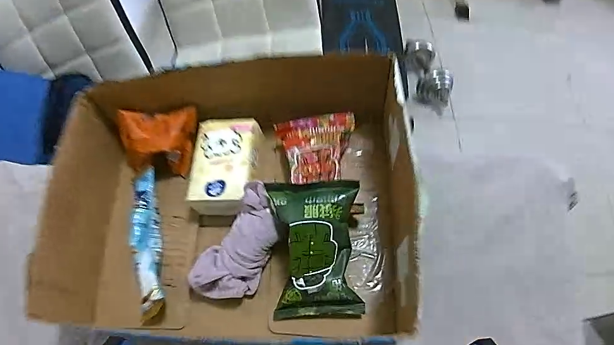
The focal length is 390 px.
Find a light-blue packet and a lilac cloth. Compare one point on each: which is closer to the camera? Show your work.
Light-blue packet: at (147, 237), depth ≈ 39.0 cm
Lilac cloth: at (239, 249), depth ≈ 35.0 cm
Compare the depths: 35.0 < 39.0
Answer: lilac cloth
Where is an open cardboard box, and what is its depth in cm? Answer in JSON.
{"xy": [62, 243], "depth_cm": 34.3}
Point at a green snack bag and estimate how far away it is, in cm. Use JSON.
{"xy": [318, 243], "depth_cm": 33.3}
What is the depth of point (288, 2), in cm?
86.2
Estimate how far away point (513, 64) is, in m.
1.34
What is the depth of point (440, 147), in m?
1.22
